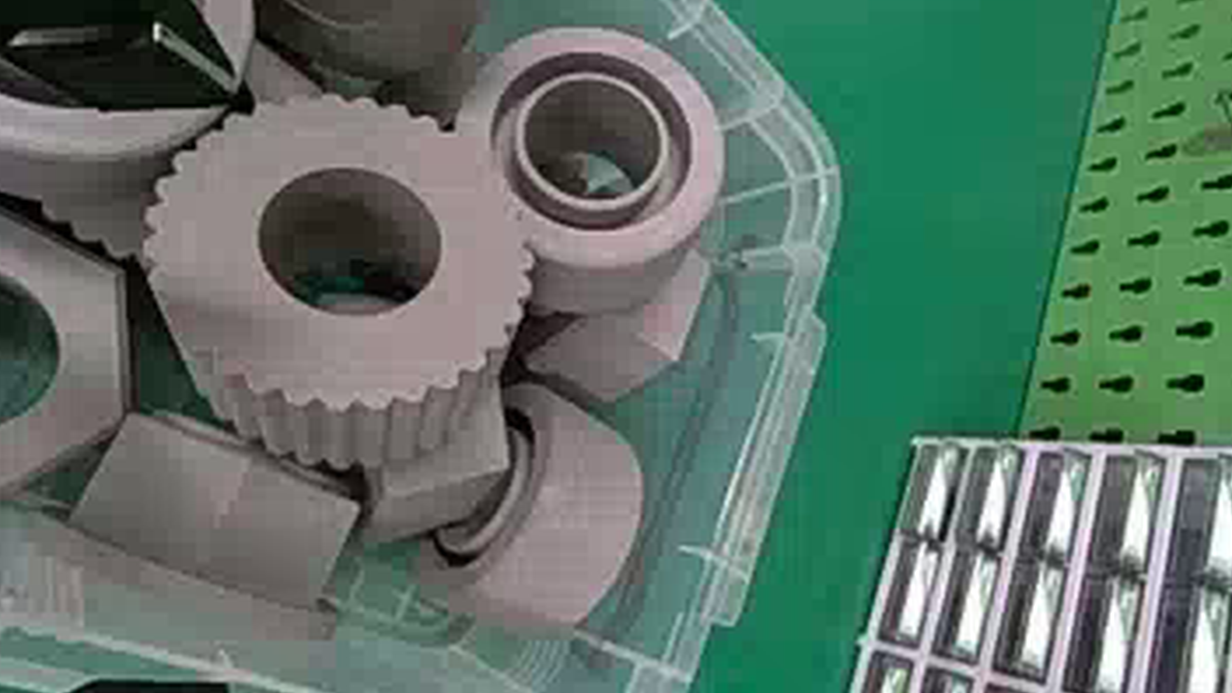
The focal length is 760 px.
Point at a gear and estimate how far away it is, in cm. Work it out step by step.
Pixel: (330, 187)
Opposite edges: (269, 105), (425, 450)
Span in pixels = sqrt((425 - 269)^2 + (450 - 105)^2) = 379 px
Real span ≈ 11.2 cm
Distance = focal length * real span / span in pixels = 760 * 11.2 / 379 = 22.5 cm
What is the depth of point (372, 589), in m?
0.343
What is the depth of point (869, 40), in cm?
58.0
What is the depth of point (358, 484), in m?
0.275
